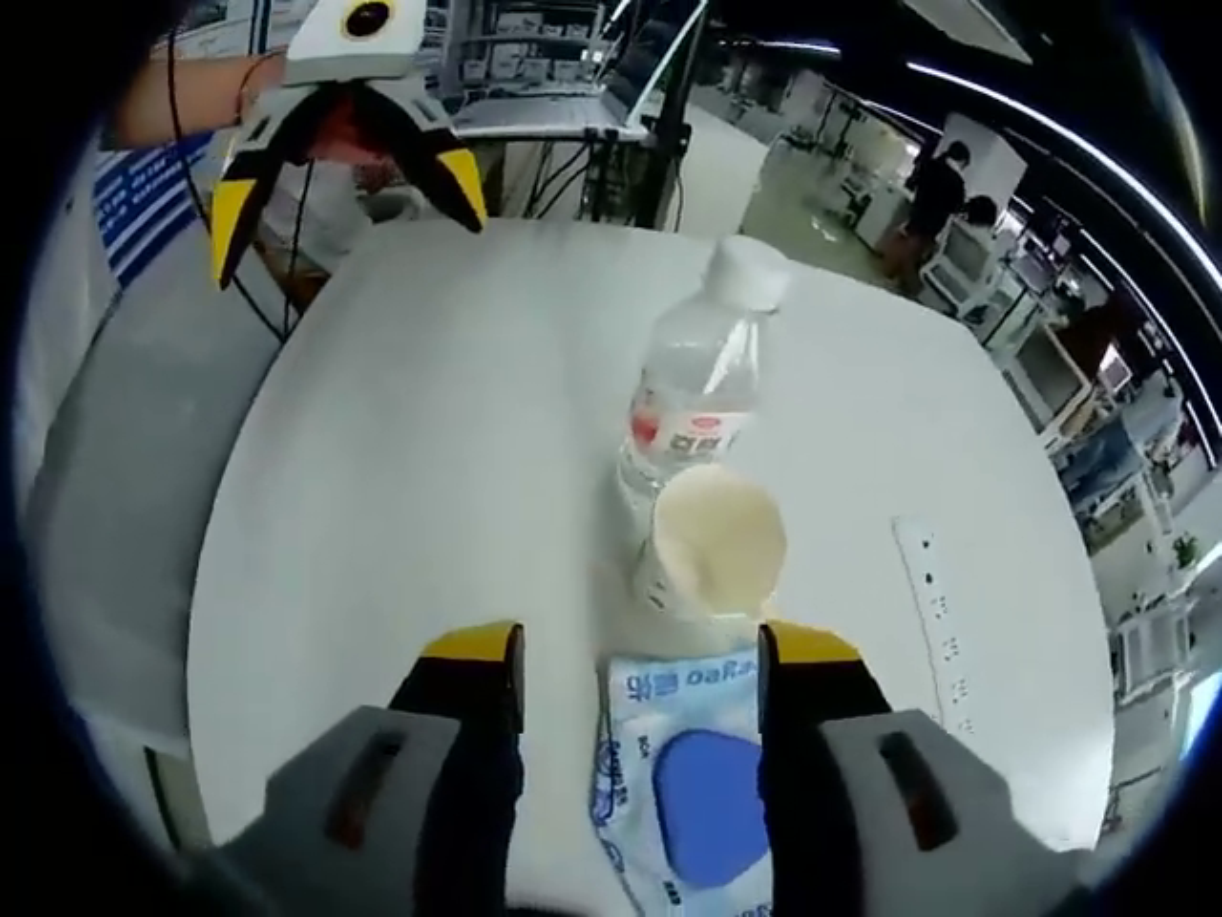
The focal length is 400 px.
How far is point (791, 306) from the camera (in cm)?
47.3
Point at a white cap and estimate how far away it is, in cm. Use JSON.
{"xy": [749, 272], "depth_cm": 13.2}
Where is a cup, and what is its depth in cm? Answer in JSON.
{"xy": [694, 533], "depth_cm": 17.7}
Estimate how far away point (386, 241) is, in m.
0.405
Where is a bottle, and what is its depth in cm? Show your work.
Pixel: (697, 392)
Endpoints: (648, 353), (758, 385)
Size in pixels = sqrt((758 - 648)^2 + (385 - 353)^2) = 115 px
Physical size: about 5.1 cm
Distance from the camera = focal length * physical size / size in pixels = 400 * 5.1 / 115 = 17.7 cm
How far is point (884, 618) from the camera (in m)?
0.245
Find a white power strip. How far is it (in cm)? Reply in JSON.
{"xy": [913, 535], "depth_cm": 29.6}
